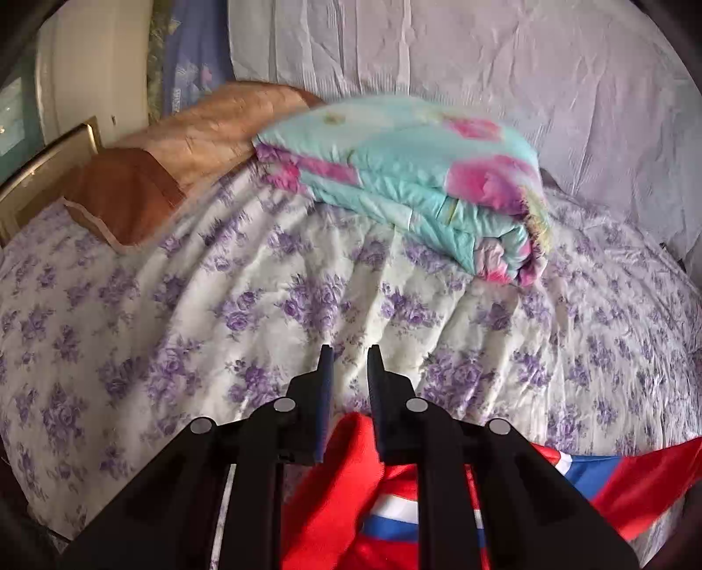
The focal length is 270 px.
how far away is the spot at pixel (x=419, y=130) from the camera in this shot
(in millimeters) Digits only. -> 338
Estimate the distance from the camera to the spot at pixel (x=195, y=356). (in millimeters) Digits only. -> 193
Which of these two is further from the camera: the spot at pixel (x=184, y=351), the spot at pixel (x=475, y=232)? -> spot at pixel (x=475, y=232)
Need depth of the spot at pixel (x=503, y=236) from the camera. (in millimeters) Digits only. -> 271
Can you tell how far the spot at pixel (x=302, y=251) is from the camera in millimeters? Digits only. -> 286
Tell me the distance between the spot at pixel (x=475, y=232) and the spot at pixel (x=419, y=130). (in millimeters) Digits only. -> 180
What's the camera depth reading for the spot at pixel (x=509, y=261) in millimeters? Digits only. -> 280
